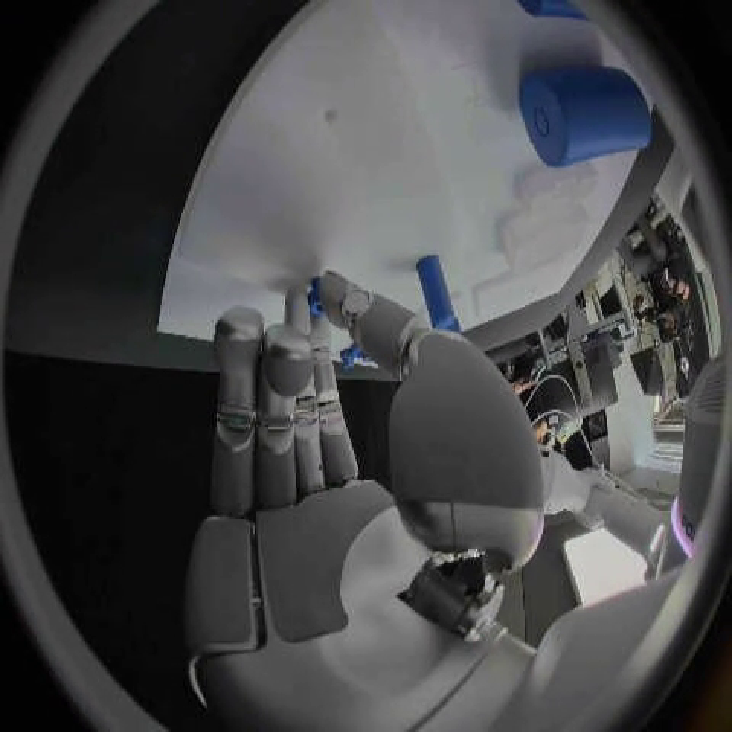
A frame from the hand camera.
Prompt: Give the depth of the point at column 494, row 292 relative to the camera. Use cm.
Response: Approximately 21.5 cm.

Prompt: If I'm looking through this camera, how far away is the point at column 491, row 281? Use cm.
Response: Approximately 19.0 cm.

Prompt: how far the point at column 392, row 235 from the point at column 223, row 189
Use cm.
Response: Approximately 9.5 cm.

Prompt: What's the as-the-crow-flies distance from the point at column 214, row 250 to the point at column 494, row 292? Use cm.
Response: Approximately 27.4 cm.

